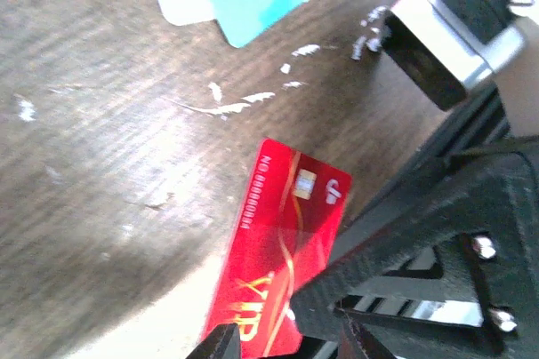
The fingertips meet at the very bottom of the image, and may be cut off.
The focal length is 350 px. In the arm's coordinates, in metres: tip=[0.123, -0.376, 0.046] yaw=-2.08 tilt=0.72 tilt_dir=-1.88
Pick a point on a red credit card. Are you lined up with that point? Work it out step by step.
Red credit card: at (295, 199)
Where the gripper would land, going straight down: (216, 288)
Error right in the picture ≈ 0.037 m
Error up in the picture ≈ 0.026 m
Picture right, in the arm's axes = (cos(yaw), sin(yaw)) = (cos(-2.08), sin(-2.08)) = (-0.487, -0.873)
Picture up, in the arm's axes = (-sin(yaw), cos(yaw)) = (0.873, -0.487)
Move = error right × picture right + error up × picture up = 0.037 × (-0.487, -0.873) + 0.026 × (0.873, -0.487) = (0.005, -0.045) m
Target = tip + move = (0.123, -0.376) + (0.005, -0.045) = (0.128, -0.421) m
Length of the move = √(0.005² + (-0.045)²) = 0.045 m
Lined up (within 0.02 m)? 0.045 ≥ 0.02, so no
